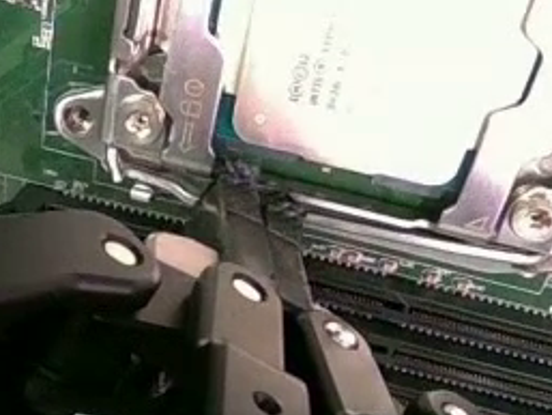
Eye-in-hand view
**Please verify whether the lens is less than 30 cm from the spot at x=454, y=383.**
Yes

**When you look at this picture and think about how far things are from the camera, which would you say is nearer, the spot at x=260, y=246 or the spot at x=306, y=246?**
The spot at x=260, y=246

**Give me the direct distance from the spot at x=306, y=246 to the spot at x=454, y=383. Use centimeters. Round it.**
4 cm

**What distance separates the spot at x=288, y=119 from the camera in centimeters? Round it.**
14 cm

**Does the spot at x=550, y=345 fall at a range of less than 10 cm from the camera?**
No

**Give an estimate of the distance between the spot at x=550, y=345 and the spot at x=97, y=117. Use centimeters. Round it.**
9 cm

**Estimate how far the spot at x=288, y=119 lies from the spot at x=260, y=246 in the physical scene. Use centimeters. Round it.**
2 cm

